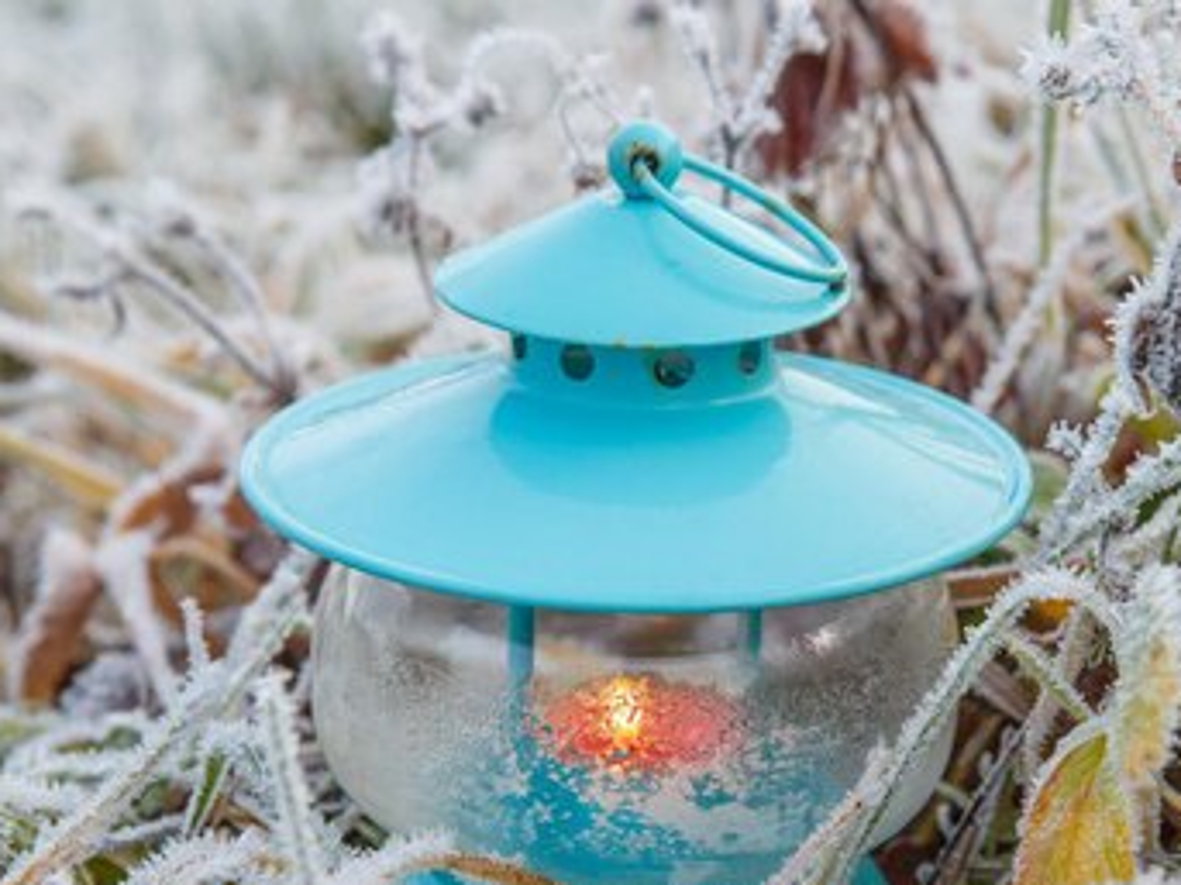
the lantern hanging ring seen at (666, 163) to the turquoise lantern seen at (628, 552) straight line (cm):
7.8
the turquoise lantern seen at (628, 552) camera range (cm):
50.3
measured depth of the lantern dome roof seen at (642, 428) (cm):
53.0
camera range to the spot at pixel (359, 518) (cm):
51.3
the lantern hanging ring seen at (666, 163) range from camera (cm):
54.2
the spot at pixel (611, 528) depth (cm):
50.8
the spot at pixel (556, 563) z-depth (cm):
50.0
